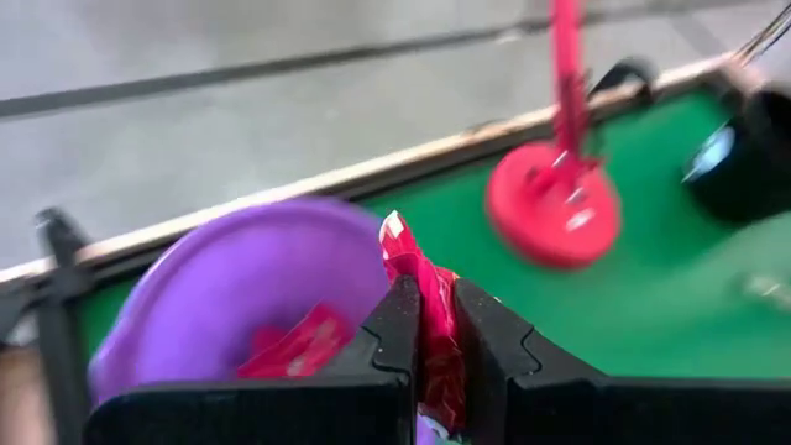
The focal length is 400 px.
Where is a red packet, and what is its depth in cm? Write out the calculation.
Pixel: (292, 354)
Opposite edges: (238, 372), (349, 325)
Span in pixels = sqrt((349 - 238)**2 + (372 - 325)**2) = 121 px
Real span ~ 8.3 cm
Distance from the camera = focal length * real span / span in pixels = 400 * 8.3 / 121 = 27.4 cm
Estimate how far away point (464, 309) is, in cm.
8.8
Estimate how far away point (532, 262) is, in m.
0.41
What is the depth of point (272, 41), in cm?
167.5
